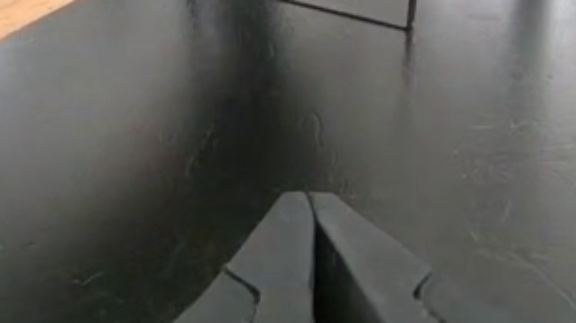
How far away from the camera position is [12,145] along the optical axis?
32.8 centimetres

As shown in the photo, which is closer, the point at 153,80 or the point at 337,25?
the point at 153,80

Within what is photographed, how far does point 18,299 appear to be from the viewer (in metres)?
0.250

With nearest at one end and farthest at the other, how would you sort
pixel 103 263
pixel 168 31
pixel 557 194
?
pixel 103 263 → pixel 557 194 → pixel 168 31

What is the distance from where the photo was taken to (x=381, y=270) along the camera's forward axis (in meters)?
0.076

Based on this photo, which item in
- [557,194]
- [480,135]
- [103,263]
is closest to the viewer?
[103,263]

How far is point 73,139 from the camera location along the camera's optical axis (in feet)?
1.088

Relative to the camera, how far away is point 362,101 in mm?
354

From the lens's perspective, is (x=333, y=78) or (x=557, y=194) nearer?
(x=557, y=194)

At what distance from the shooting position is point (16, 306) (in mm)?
247

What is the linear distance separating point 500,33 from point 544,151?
123 mm

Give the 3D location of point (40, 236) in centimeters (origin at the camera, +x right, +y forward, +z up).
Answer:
(-11.3, 27.7, -3.4)

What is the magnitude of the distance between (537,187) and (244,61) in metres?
0.189

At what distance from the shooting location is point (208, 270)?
0.858ft

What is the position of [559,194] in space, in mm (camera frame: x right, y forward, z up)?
(125, 292, -15)

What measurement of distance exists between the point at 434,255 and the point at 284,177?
81mm

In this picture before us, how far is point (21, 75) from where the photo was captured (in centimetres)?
38.4

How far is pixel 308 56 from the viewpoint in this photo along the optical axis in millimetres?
396

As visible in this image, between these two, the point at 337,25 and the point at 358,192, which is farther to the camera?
the point at 337,25

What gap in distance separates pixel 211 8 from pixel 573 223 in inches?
11.32

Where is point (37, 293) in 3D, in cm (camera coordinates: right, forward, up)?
(-10.4, 25.2, -5.4)

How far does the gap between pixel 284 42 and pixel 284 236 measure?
0.337 m

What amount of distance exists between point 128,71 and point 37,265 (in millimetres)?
159
